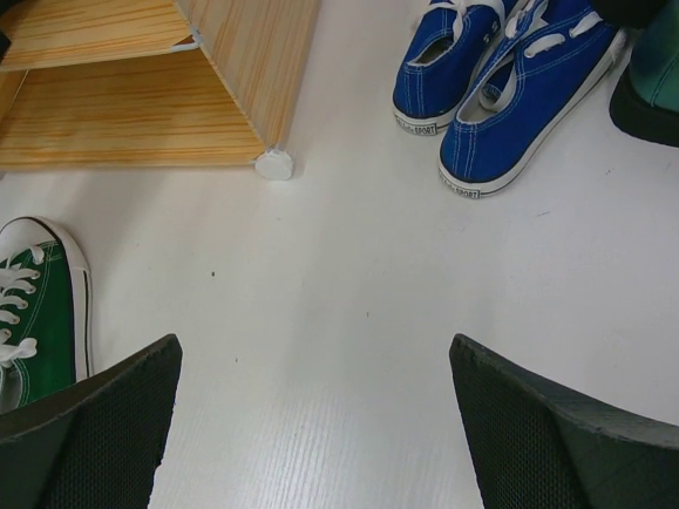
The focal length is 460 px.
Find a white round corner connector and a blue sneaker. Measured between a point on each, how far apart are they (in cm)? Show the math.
White round corner connector: pixel (276, 164), depth: about 43.4 cm
Blue sneaker: pixel (557, 49), depth: about 36.6 cm
Gap across the image: about 24.6 cm
Depth gap = 43.4 - 36.6 = 6.8 cm
Total distance = sqrt(gap across the image^2 + depth gap^2) = sqrt(24.6^2 + 6.8^2) = 25.5 cm
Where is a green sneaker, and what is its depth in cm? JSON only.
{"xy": [33, 327], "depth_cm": 40.6}
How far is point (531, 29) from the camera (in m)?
0.37
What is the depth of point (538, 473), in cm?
9.0
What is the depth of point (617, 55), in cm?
39.0
